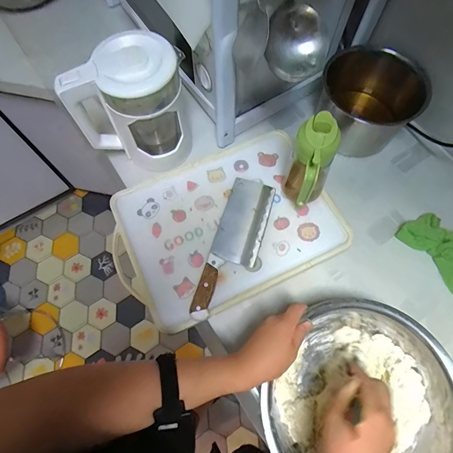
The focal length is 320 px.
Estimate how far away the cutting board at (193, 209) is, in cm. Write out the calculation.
Edge pixels: (128, 290), (325, 194)
Real size ~ 40.6 cm
Size in the image = sqrt((325 - 128)**2 + (290 - 194)**2) = 219 px
Distance from the camera = focal length * real size / size in the image = 320 * 40.6 / 219 = 59.3 cm
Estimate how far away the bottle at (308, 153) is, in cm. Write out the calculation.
Edge pixels: (329, 111), (293, 202)
Real size ~ 16.1 cm
Size in the image = sqrt((329 - 293)**2 + (202 - 111)**2) = 98 px
Distance from the camera = focal length * real size / size in the image = 320 * 16.1 / 98 = 52.6 cm
